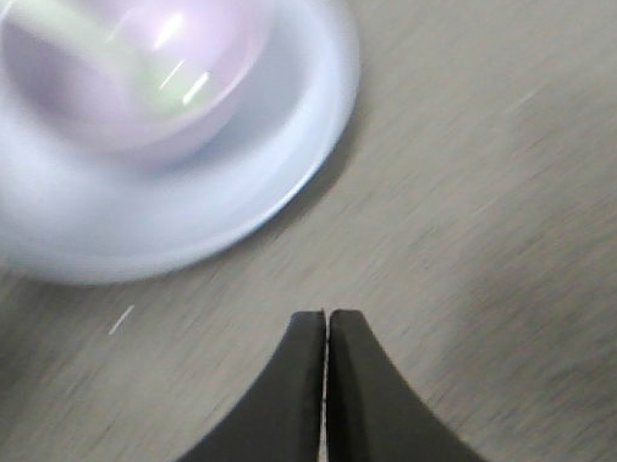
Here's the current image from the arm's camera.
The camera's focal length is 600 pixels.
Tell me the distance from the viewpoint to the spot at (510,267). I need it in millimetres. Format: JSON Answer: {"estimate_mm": 311}
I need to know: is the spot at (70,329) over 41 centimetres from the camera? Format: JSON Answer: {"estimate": false}
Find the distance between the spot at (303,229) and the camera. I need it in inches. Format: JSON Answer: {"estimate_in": 12.7}
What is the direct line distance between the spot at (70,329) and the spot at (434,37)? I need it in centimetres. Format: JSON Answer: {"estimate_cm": 28.5}
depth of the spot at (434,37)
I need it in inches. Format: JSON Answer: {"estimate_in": 15.7}
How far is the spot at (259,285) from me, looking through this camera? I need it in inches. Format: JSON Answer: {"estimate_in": 12.1}
